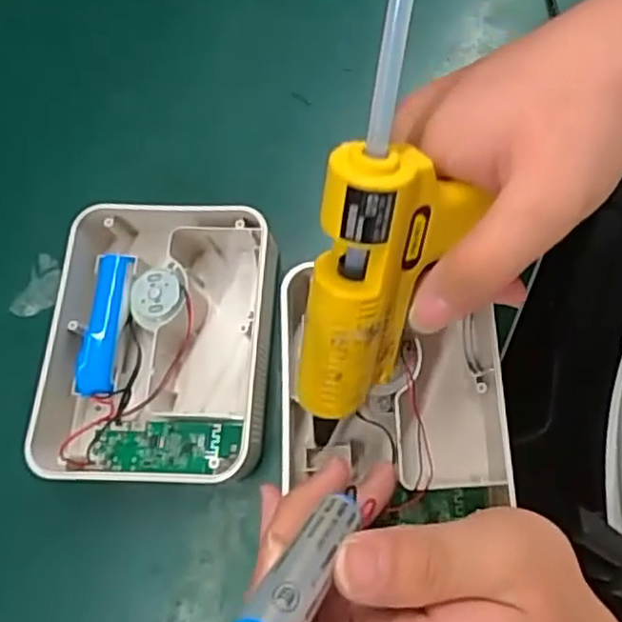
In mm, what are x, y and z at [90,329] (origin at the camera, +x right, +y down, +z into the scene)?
(-105, 5, 353)

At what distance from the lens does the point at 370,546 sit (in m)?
0.236

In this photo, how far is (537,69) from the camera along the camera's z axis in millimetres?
239

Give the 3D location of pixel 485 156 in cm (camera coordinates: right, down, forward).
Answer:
(6.5, -5.8, 23.9)

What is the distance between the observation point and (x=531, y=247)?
0.764 feet

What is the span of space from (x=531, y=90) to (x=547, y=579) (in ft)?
0.582

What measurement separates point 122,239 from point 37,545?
0.156 metres

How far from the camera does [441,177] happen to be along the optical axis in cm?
25.1

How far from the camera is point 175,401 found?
1.173 ft

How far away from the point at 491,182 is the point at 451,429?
0.140 meters

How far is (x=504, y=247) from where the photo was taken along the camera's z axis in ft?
0.760

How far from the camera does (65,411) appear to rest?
1.169 feet

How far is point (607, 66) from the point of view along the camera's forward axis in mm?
227

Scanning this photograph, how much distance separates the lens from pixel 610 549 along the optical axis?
0.314 meters

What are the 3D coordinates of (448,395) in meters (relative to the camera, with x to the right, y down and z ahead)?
(0.069, 0.039, 0.343)
